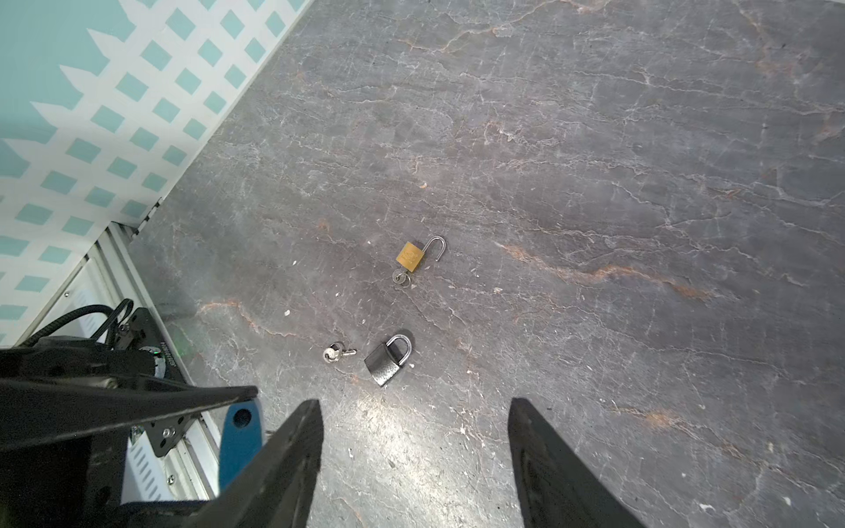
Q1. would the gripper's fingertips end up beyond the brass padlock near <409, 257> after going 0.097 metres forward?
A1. no

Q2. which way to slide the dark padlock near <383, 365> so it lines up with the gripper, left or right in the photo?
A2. right

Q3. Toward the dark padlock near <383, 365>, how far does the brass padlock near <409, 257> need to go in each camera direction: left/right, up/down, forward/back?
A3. 0.026 metres left / 0.102 metres down / 0.023 metres back

